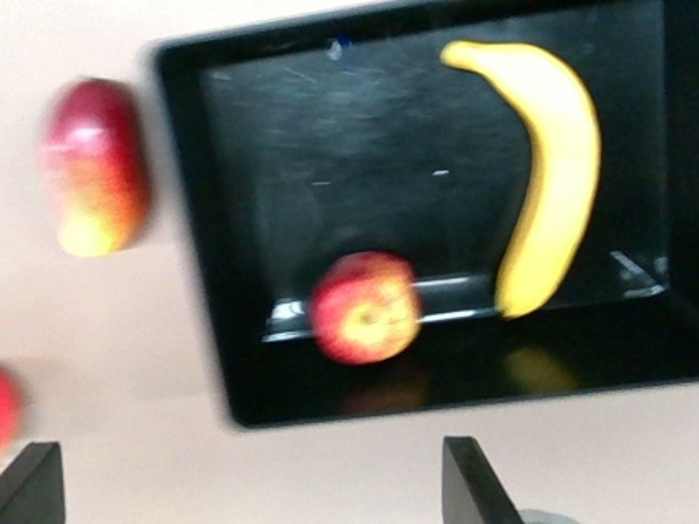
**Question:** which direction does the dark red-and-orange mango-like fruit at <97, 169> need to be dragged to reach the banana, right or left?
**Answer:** Right

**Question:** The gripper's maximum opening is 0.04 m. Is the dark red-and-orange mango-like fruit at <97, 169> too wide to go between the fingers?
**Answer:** Yep

